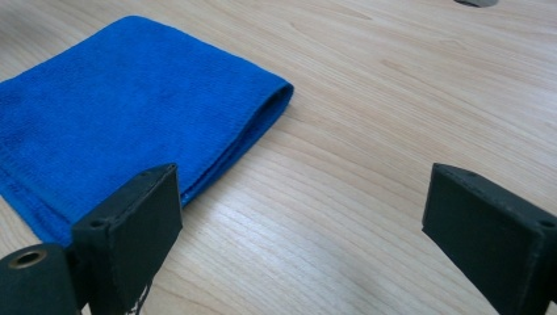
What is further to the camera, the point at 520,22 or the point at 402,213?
the point at 520,22

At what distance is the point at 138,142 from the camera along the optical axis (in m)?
0.164

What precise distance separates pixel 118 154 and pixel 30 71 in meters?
0.091

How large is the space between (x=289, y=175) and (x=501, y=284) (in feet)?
0.373

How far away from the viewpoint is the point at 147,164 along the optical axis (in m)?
0.154

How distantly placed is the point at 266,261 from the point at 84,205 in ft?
0.312

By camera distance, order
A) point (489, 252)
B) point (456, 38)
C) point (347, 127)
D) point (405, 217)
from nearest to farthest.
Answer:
point (489, 252), point (405, 217), point (347, 127), point (456, 38)

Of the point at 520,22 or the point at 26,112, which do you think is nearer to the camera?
the point at 26,112

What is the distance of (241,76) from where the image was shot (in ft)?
0.596

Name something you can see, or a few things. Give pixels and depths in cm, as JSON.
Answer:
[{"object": "cloth", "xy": [124, 110], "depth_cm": 17.7}]

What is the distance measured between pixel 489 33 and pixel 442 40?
1.79 inches

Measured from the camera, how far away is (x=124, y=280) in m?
0.062

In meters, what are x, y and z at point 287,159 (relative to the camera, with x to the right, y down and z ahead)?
(0.006, 0.001, 0.174)

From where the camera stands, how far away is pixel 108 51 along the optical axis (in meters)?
0.197

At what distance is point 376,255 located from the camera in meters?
0.141

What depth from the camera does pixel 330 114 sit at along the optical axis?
0.640ft

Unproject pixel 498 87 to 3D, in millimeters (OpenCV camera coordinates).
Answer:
(164, -52, 210)

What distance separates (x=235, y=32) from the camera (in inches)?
10.02
